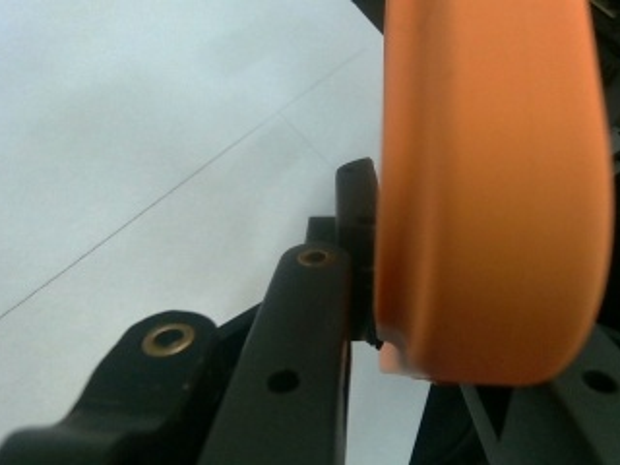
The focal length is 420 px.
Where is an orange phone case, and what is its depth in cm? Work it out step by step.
Position in the image: (495, 231)
Edge pixels: (382, 192), (611, 192)
Size in pixels = 611 - 382 = 229 px
Physical size ≈ 2.8 cm
Depth = focal length * physical size / size in pixels = 420 * 2.8 / 229 = 5.1 cm
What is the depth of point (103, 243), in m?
0.192
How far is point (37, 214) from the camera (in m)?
0.180
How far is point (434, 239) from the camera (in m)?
0.051
